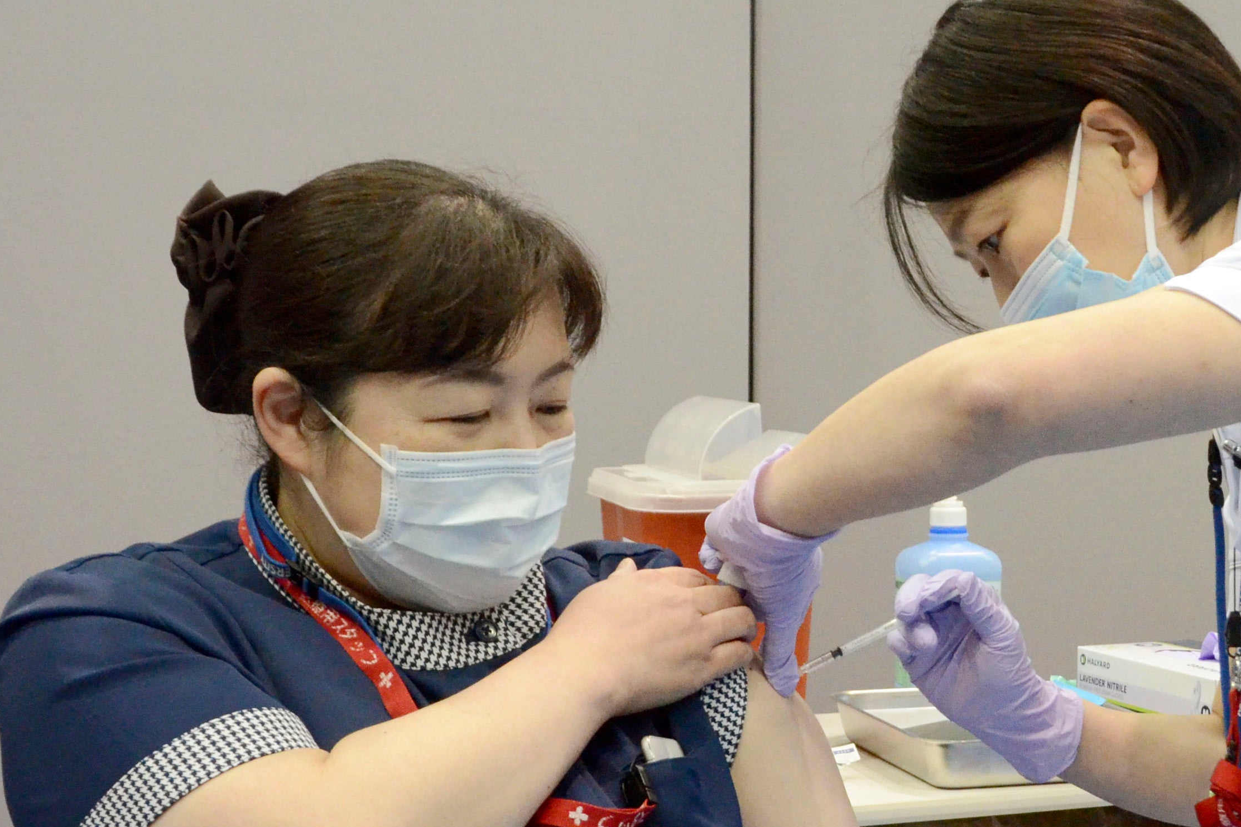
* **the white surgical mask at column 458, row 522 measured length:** 0.5 feet
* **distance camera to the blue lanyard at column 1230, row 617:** 6.2 feet
